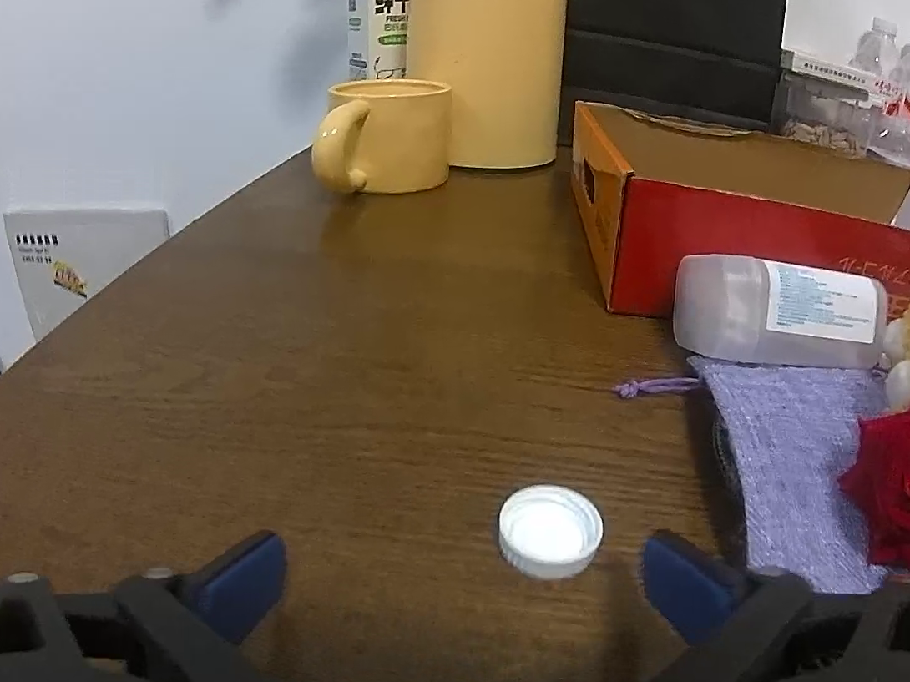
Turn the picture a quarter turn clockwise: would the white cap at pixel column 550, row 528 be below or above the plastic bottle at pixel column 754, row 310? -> above
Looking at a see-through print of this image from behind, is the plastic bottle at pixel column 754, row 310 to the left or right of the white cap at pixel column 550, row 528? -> left
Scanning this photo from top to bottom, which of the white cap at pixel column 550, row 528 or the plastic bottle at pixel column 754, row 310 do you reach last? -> the white cap
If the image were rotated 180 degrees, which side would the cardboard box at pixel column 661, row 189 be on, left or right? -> left
